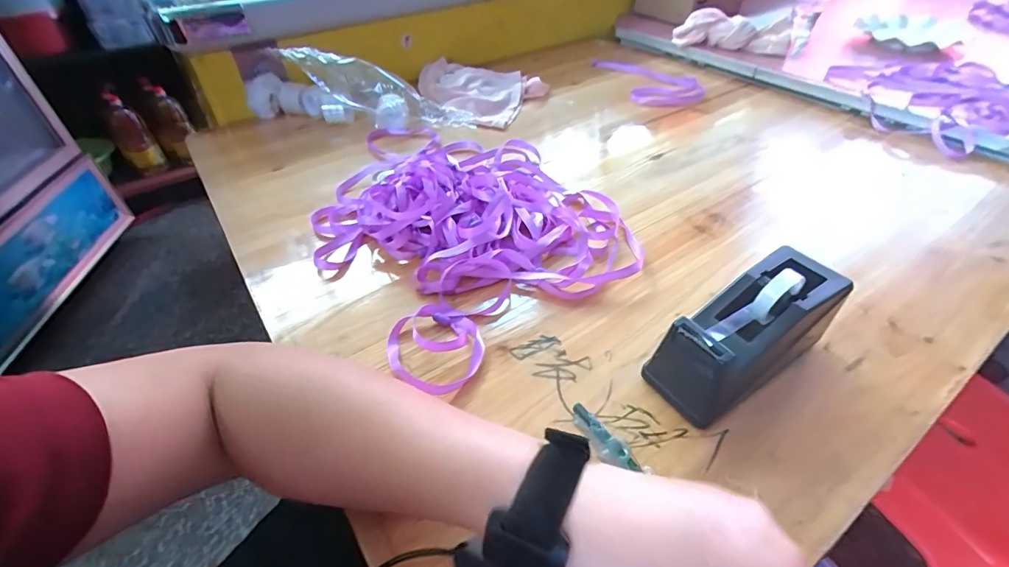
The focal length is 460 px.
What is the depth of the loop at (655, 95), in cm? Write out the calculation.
Edges: (591, 64), (704, 89)
Real size ≈ 21.0 cm
Size in the image = √((704 − 591)² + (89 − 64)²) = 116 px
Distance = focal length × real size ÷ size in the image = 460 × 21.0 ÷ 116 = 83.3 cm
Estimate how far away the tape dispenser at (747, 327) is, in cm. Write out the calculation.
Edges: (663, 398), (829, 268)
Real size ≈ 15.8 cm
Size in the image = √((829 − 663)² + (398 − 268)²) = 211 px
Distance = focal length × real size ÷ size in the image = 460 × 15.8 ÷ 211 = 34.4 cm
